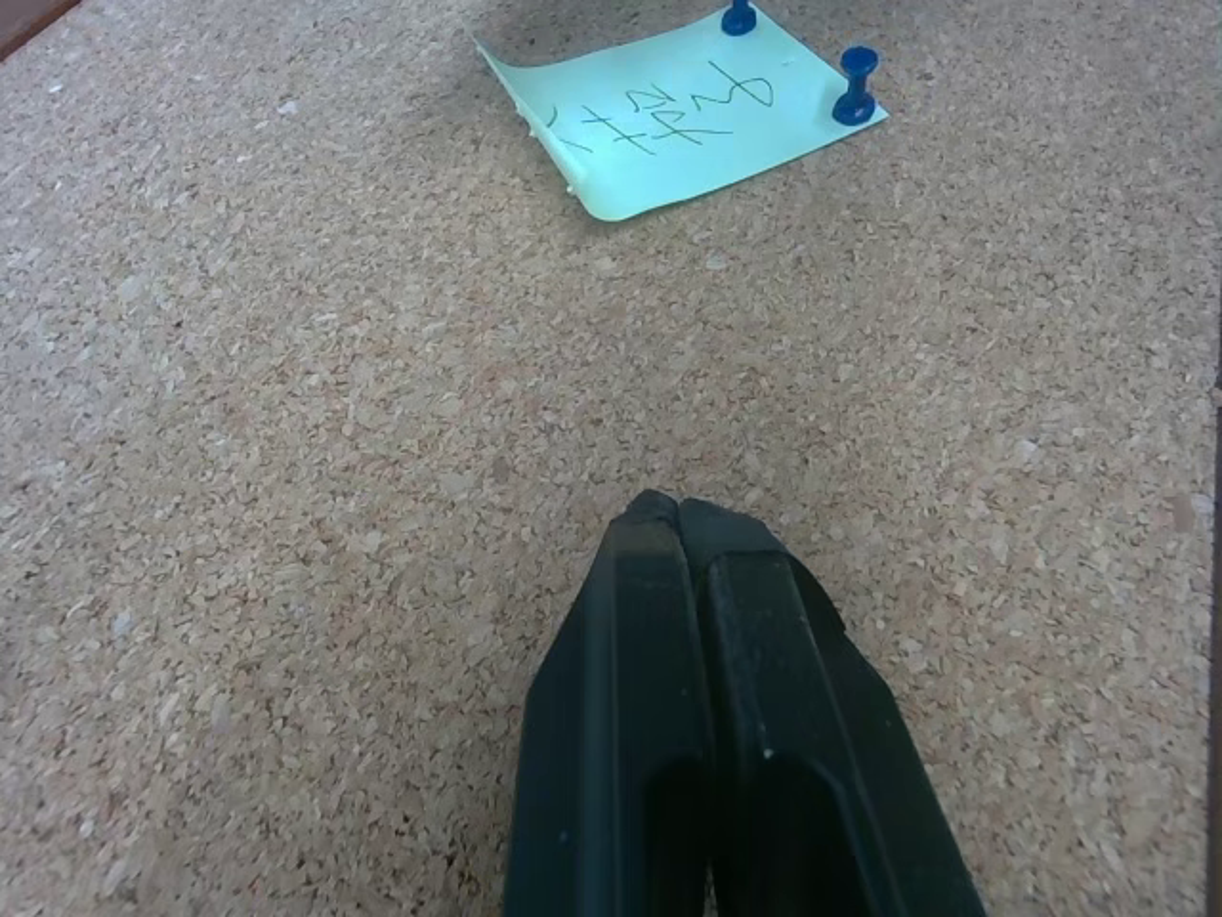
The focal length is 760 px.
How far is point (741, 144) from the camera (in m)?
0.144
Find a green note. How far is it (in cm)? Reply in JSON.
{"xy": [669, 115], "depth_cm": 14.9}
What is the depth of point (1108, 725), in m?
0.090
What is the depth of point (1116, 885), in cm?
8.1
